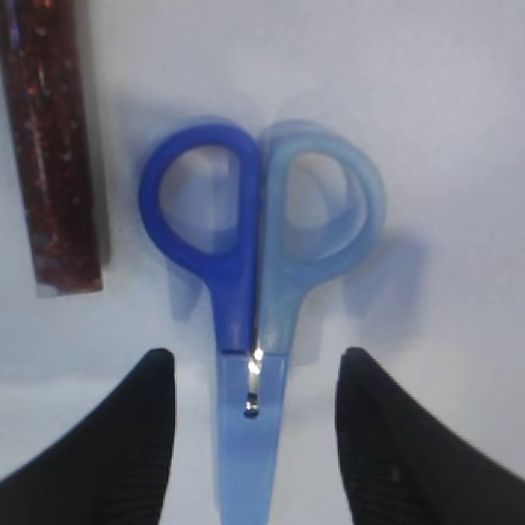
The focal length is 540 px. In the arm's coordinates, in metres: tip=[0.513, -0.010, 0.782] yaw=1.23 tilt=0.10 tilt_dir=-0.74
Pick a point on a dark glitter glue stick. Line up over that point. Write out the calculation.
Dark glitter glue stick: pixel (49, 141)
Spot straight below the gripper: (257, 355)
Offset right in the picture ≈ -0.040 m
Offset up in the picture ≈ 0.054 m
Picture right, in the arm's axes = (cos(yaw), sin(yaw)) = (cos(1.23), sin(1.23)) = (0.334, 0.942)
Picture up, in the arm's axes = (-sin(yaw), cos(yaw)) = (-0.942, 0.334)
Move = offset right × picture right + offset up × picture up = -0.040 × (0.334, 0.942) + 0.054 × (-0.942, 0.334) = (-0.064, -0.020) m
Goal = tip + move = (0.513, -0.010) + (-0.064, -0.020) = (0.449, -0.030) m
Distance to move = √((-0.064)² + (-0.020)²) = 0.067 m
Already lined up (within 0.02 m)? 0.067 ≥ 0.02, so no
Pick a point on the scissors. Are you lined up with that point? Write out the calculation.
Scissors: pixel (256, 316)
Spot straight below the gripper: (257, 355)
Offset right in the picture ≈ 0.000 m
Offset up in the picture ≈ 0.012 m
Picture right, in the arm's axes = (cos(yaw), sin(yaw)) = (cos(1.23), sin(1.23)) = (0.334, 0.942)
Picture up, in the arm's axes = (-sin(yaw), cos(yaw)) = (-0.942, 0.334)
Move = offset right × picture right + offset up × picture up = 0.000 × (0.334, 0.942) + 0.012 × (-0.942, 0.334) = (-0.011, 0.004) m
Goal = tip + move = (0.513, -0.010) + (-0.011, 0.004) = (0.502, -0.006) m
Distance to move = √((-0.011)² + 0.004²) = 0.012 m
Lined up (within 0.02 m)? 0.012 < 0.02, so yes
